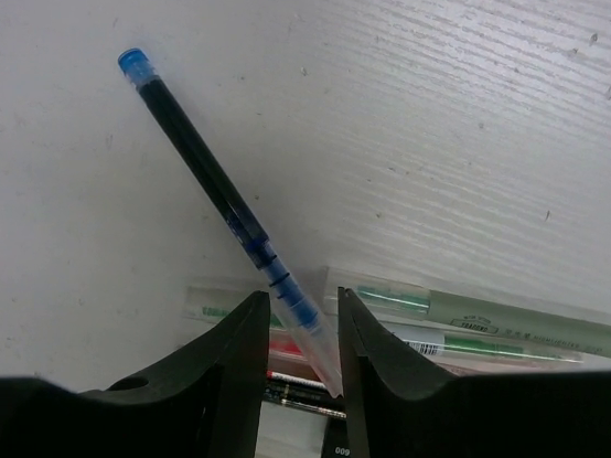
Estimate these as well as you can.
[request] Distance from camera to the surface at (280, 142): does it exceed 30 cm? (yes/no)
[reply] no
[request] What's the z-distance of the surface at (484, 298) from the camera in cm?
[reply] The distance between the lens and the surface at (484, 298) is 16 cm.
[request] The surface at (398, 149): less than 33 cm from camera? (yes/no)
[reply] yes
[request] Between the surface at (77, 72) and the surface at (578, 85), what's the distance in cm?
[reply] The distance separating the surface at (77, 72) and the surface at (578, 85) is roughly 17 cm.
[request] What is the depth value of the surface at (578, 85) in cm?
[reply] Along the camera's viewing axis, the surface at (578, 85) is 14 cm out.
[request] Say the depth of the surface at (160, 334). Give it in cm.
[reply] The surface at (160, 334) is at a depth of 18 cm.
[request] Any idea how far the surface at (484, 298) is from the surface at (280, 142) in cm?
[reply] distance from the surface at (484, 298) to the surface at (280, 142) is roughly 10 cm
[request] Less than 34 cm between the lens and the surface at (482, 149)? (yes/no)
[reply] yes
